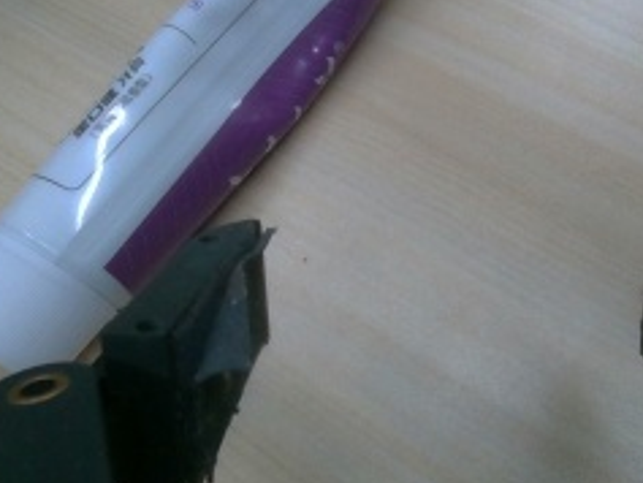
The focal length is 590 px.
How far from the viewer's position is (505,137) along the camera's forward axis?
0.503 feet

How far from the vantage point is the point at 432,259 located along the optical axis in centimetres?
14.0

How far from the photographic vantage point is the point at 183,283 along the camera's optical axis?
7.6cm

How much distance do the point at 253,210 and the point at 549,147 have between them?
3.12 inches

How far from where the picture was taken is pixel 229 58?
0.141 meters

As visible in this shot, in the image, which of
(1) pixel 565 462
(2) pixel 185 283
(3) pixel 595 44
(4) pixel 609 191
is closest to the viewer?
(2) pixel 185 283

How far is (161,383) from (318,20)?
0.366 feet

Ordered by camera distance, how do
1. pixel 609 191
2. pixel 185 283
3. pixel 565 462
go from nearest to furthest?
pixel 185 283 < pixel 565 462 < pixel 609 191

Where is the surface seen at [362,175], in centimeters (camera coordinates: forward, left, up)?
(15.3, -1.1, 1.7)

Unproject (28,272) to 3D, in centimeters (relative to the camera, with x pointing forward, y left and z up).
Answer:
(11.9, 5.4, -0.6)

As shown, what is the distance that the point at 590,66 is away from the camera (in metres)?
0.161

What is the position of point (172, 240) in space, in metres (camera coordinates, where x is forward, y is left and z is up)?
(0.133, 0.032, 0.000)

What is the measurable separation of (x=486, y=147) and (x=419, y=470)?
0.269 ft

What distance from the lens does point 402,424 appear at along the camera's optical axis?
4.92 inches

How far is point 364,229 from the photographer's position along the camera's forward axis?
146mm

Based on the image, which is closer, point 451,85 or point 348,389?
point 348,389

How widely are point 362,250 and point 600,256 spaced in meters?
0.058

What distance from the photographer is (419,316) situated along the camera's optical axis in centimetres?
13.4

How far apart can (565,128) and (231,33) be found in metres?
0.090

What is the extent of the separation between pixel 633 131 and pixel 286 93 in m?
0.094

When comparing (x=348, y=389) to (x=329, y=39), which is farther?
(x=329, y=39)

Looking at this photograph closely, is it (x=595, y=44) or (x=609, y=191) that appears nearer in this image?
(x=609, y=191)

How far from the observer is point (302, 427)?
0.417 feet
